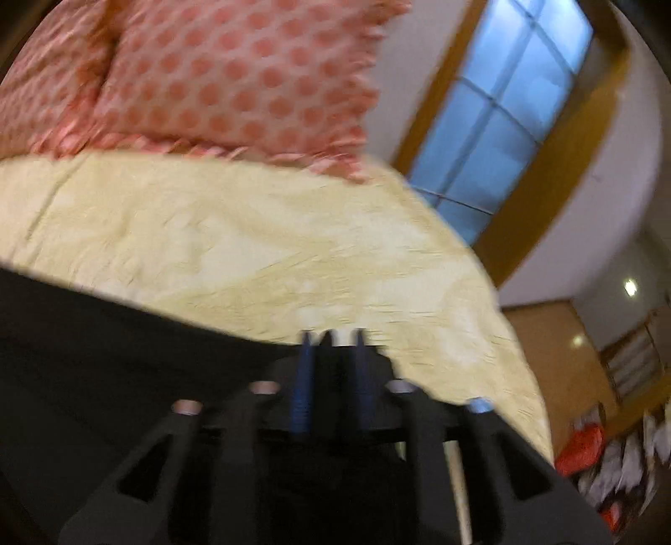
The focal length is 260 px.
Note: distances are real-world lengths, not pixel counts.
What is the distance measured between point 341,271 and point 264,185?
0.465ft

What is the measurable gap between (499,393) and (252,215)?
0.888 ft

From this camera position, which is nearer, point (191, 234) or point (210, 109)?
point (191, 234)

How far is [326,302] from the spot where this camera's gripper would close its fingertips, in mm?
59

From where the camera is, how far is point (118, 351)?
10.1cm

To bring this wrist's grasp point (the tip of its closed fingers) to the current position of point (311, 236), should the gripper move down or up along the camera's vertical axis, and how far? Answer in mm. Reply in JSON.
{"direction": "up", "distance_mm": 69}

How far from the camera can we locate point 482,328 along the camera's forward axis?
8.48 inches

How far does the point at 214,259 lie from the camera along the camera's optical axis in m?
0.177

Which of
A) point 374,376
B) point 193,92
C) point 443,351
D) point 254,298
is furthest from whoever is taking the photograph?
point 193,92

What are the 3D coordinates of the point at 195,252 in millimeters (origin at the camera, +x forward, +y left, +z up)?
(175, 104, 15)

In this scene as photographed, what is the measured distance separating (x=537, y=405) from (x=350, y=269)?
0.224 meters

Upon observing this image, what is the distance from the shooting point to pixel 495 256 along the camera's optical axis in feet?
4.108

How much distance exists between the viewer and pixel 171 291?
0.146 m

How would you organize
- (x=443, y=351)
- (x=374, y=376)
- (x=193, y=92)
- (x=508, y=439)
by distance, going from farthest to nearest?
(x=193, y=92), (x=443, y=351), (x=374, y=376), (x=508, y=439)

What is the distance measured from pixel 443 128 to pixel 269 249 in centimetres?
95.4

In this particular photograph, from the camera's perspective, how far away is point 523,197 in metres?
1.055

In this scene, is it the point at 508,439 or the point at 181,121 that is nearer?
the point at 508,439

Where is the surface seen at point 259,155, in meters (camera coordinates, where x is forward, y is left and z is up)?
(0.294, 0.093, 0.147)

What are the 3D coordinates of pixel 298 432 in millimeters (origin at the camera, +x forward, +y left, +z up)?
(62, 10, -45)

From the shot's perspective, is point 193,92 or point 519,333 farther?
point 519,333

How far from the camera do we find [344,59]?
258 millimetres

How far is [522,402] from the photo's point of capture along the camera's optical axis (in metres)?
0.164

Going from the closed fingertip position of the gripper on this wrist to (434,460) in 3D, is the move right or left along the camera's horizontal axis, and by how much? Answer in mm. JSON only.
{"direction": "right", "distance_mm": 24}

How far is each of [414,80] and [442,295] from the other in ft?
1.534

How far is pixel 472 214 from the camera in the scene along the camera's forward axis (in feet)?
3.961

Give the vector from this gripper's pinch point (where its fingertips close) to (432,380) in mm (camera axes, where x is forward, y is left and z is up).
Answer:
(35, -69, -41)

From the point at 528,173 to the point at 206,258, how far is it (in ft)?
4.867
